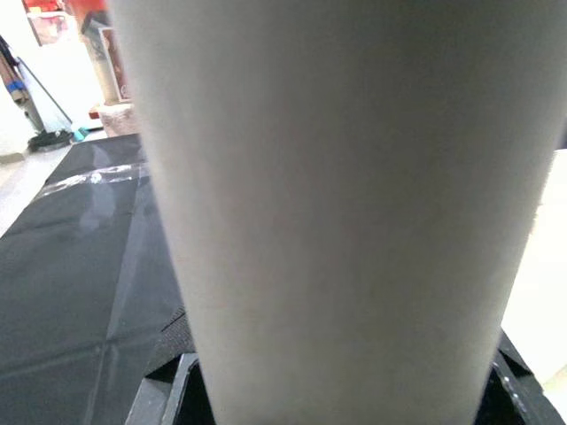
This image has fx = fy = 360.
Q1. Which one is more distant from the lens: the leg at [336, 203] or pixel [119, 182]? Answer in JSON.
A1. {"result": "pixel [119, 182]"}

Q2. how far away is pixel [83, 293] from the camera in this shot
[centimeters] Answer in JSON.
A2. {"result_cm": 29}

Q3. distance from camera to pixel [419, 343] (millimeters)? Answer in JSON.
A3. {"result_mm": 55}

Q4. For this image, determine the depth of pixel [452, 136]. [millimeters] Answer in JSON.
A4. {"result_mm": 40}

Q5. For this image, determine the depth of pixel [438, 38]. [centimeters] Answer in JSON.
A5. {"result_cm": 4}

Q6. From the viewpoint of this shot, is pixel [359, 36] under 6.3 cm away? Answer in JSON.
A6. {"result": true}

